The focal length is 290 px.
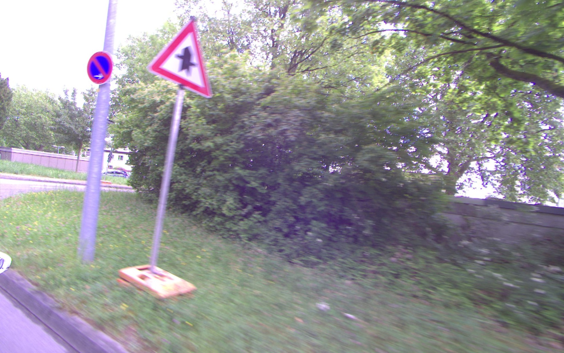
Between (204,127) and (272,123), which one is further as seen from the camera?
(204,127)

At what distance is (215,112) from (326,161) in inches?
100

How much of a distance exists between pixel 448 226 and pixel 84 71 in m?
6.44

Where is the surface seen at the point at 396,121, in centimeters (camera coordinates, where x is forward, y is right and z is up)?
(543, 212, 113)

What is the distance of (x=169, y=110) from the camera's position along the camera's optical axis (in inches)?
307

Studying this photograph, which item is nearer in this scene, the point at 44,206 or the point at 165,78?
the point at 165,78

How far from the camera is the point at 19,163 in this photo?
22.0 meters

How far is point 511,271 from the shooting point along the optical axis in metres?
4.49

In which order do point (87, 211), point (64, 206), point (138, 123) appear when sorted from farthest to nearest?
point (138, 123) > point (64, 206) > point (87, 211)

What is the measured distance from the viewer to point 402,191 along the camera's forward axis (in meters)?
5.34

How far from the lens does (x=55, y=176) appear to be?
20.8 metres

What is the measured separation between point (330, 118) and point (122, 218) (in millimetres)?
4890

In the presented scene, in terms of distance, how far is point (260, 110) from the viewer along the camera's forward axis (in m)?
5.62

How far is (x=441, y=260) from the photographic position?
5.35m

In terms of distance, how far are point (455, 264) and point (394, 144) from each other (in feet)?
7.81

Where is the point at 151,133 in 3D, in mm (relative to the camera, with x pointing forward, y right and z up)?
(8145, -3700, 1364)

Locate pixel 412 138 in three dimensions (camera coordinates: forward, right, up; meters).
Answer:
(5.08, 2.27, 0.77)

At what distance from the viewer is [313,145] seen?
576 centimetres

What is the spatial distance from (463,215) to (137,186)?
10670 mm

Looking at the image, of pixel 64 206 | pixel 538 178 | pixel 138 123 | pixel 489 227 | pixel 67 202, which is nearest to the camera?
pixel 489 227

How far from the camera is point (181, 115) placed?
8919mm

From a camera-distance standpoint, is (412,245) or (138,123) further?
(138,123)

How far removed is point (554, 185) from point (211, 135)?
23786 mm
